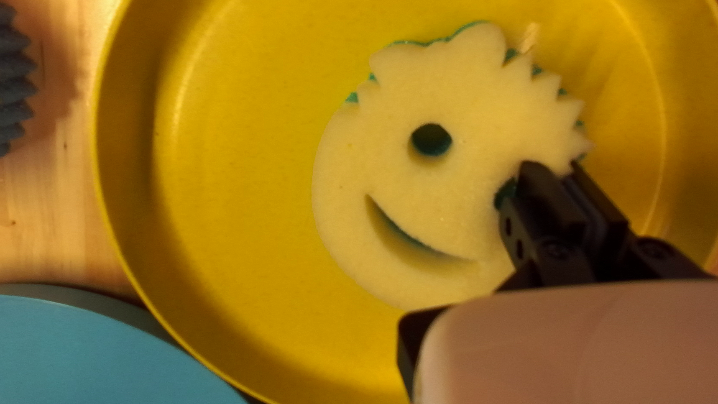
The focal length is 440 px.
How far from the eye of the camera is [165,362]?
0.245 metres

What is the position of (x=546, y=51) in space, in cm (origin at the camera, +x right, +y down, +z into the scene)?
(7.2, -5.8, 16.9)

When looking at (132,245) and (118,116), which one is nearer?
(118,116)

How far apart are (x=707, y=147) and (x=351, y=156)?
0.451ft

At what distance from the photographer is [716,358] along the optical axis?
0.211 ft

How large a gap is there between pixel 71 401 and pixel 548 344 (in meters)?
0.292

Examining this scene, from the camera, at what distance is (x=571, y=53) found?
0.552 feet

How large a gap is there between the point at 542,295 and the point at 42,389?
0.969 ft

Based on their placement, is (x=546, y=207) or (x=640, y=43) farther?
(x=640, y=43)

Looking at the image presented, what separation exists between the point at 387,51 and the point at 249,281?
0.434ft

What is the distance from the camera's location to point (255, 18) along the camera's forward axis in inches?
6.66

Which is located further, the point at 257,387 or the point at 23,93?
the point at 257,387

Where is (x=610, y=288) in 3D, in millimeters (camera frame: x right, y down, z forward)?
(45, 15, 78)

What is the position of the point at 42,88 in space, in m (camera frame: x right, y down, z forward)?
(-0.133, -0.048, 0.188)

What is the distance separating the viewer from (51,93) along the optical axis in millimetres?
189

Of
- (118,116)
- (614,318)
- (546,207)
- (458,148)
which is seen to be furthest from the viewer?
(118,116)

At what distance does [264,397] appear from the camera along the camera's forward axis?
223 mm

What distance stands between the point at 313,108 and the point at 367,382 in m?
0.152

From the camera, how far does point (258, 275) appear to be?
21.9 cm

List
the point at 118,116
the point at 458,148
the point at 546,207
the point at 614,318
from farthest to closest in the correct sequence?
the point at 118,116 > the point at 458,148 > the point at 546,207 > the point at 614,318

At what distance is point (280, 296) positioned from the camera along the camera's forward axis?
0.734ft

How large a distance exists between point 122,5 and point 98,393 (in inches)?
8.61

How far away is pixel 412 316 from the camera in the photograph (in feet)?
0.340
